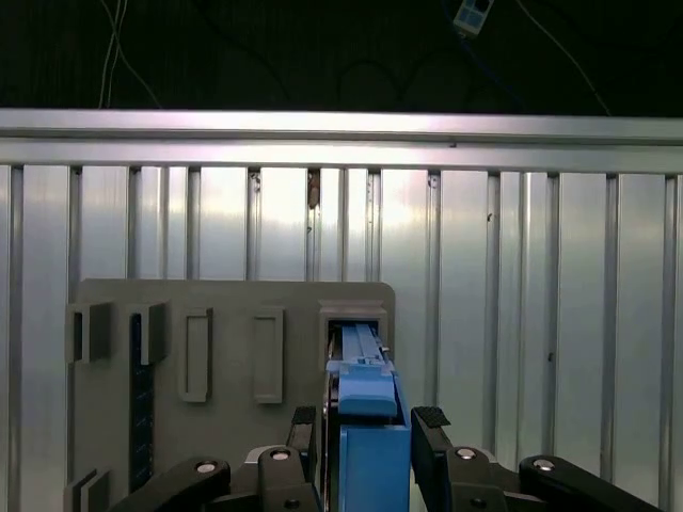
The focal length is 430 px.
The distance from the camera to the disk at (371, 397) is 117 mm.
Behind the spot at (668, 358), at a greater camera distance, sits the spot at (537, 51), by 824 mm.
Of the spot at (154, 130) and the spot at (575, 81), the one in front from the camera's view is the spot at (154, 130).
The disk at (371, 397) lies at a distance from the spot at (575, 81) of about 1281 mm.
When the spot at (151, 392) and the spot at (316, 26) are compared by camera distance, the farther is the spot at (316, 26).
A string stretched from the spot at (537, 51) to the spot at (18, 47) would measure 1392 mm.
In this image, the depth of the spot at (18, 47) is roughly 1135 mm.
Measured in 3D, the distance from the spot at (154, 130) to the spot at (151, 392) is 171 mm.
